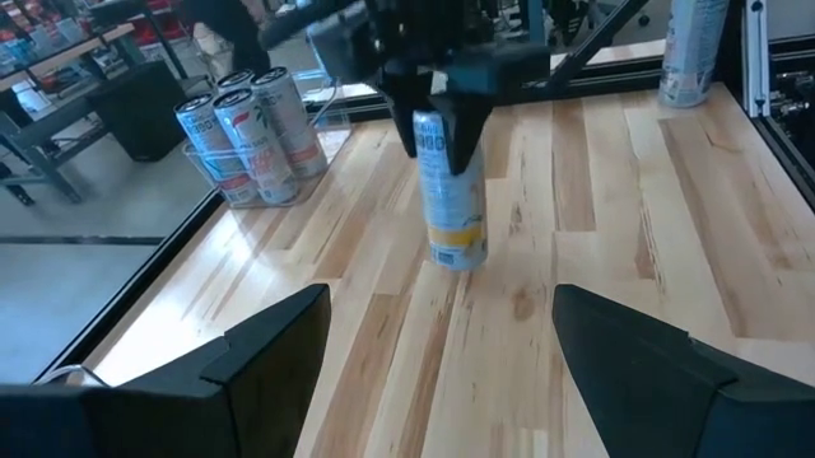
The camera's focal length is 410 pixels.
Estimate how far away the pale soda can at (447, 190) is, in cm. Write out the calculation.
Actual size ≈ 5.3 cm
Opposite edges: (422, 193), (484, 186)
Size in the image = √((484 - 422)² + (193 - 186)²) = 62 px
Distance from the camera = focal length · actual size / size in the image = 410 · 5.3 / 62 = 35.0 cm
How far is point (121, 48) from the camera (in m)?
3.521
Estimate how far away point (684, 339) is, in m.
0.074
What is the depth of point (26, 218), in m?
3.206
